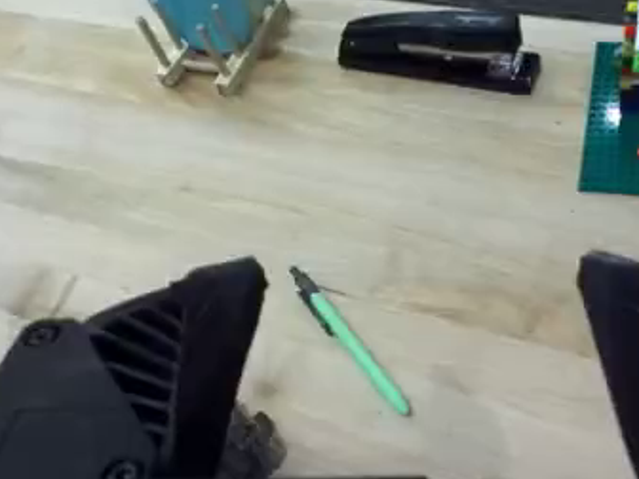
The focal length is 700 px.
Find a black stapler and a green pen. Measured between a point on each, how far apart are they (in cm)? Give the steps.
Black stapler: at (453, 48), depth: about 58.5 cm
Green pen: at (318, 305), depth: about 50.0 cm
Gap in the image plane: about 23.0 cm
Depth gap = 58.5 - 50.0 = 8.5 cm
Straight-line distance = sqrt(gap in the image plane^2 + depth gap^2) = sqrt(23.0^2 + 8.5^2) = 24.5 cm
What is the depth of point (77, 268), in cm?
56.8
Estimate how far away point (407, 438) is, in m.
0.44
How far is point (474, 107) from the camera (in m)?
0.59
